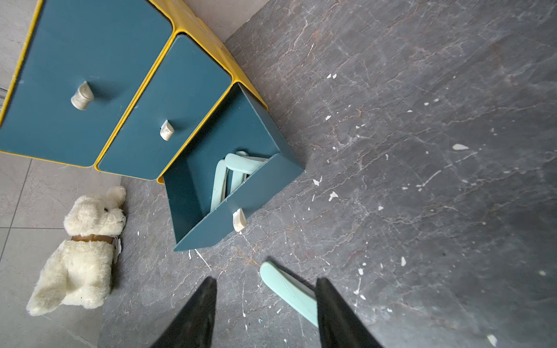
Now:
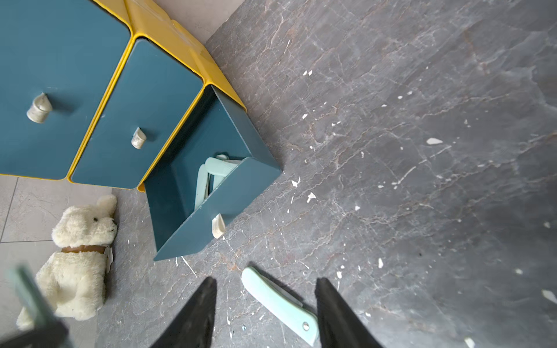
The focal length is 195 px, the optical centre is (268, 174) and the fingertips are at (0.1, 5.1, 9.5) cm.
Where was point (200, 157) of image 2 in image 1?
[219, 153]
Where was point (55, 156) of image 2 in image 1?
[86, 143]
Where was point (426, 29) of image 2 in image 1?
[453, 40]
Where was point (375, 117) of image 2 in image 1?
[400, 121]
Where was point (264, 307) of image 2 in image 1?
[282, 301]
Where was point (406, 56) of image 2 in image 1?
[433, 65]
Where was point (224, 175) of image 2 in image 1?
[246, 171]
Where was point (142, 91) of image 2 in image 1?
[175, 85]
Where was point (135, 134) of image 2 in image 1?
[164, 126]
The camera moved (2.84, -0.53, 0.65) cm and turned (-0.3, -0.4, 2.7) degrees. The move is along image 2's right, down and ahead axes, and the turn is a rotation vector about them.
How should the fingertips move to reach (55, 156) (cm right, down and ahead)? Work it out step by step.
In image 1: (86, 143)
Lens distortion: small
Without the rotation = (86, 143) rotated by (0.3, 0.4, -2.7) degrees = (87, 151)
Parallax in x = 87 − 55 = 32 px
Pixels from centre = 87 − 268 = -181 px
Depth = (focal length × move right − pixels from centre × move ahead) ÷ parallax = (195 × 2.84 − (-181) × 0.65) ÷ 32 = (553.8 − (-117.65)) ÷ 32 = 671.45 ÷ 32 = 21.0 cm
Right of the camera = (x − centre x) × depth ÷ focal length = (55 − 268) × 21.0 ÷ 195 = -22.9 cm
Down from the camera = (y − centre y) × depth ÷ focal length = (156 − 174) × 21.0 ÷ 195 = -1.9 cm
Offset = (right, down, depth) − fingertips = (-22.9, -1.9, 21.0) − (0.1, 5.1, 9.5) = (-23.0, -7.0, 11.5) cm
Would the fingertips close on that exact spot? no
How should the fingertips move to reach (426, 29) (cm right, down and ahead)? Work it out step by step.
In image 1: (453, 40)
Lens distortion: small
Without the rotation = (453, 40) rotated by (0.3, 0.4, -2.7) degrees = (450, 29)
Parallax in x = 450 − 426 = 24 px
Pixels from centre = 450 − 268 = 182 px
Depth = (focal length × move right − pixels from centre × move ahead) ÷ parallax = (195 × 2.84 − 182 × 0.65) ÷ 24 = (553.8 − 118.3) ÷ 24 = 435.5 ÷ 24 = 18.1 cm
Right of the camera ≈ 14.7 cm
Down from the camera ≈ -12.5 cm
Offset = (right, down, depth) − fingertips = (14.7, -12.5, 18.1) − (0.1, 5.1, 9.5) = (14.6, -17.6, 8.6) cm
Would the fingertips close on that exact spot? no
